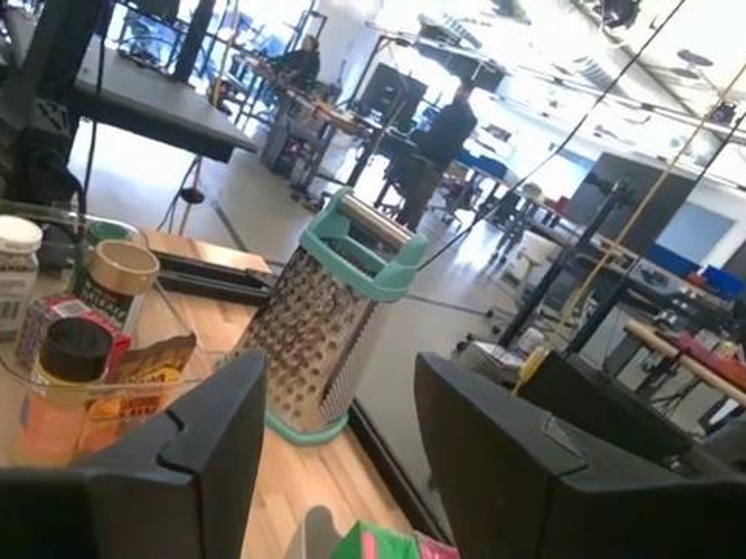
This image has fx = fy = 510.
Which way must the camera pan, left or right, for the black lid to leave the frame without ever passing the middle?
right
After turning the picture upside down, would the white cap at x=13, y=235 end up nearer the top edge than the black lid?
no
